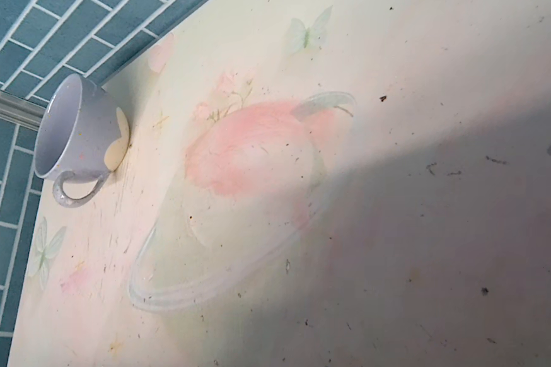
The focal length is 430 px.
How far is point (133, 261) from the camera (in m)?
0.435
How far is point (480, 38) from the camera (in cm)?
23.9
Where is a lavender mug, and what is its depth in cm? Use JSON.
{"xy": [83, 127], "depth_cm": 45.8}
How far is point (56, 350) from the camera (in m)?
0.505
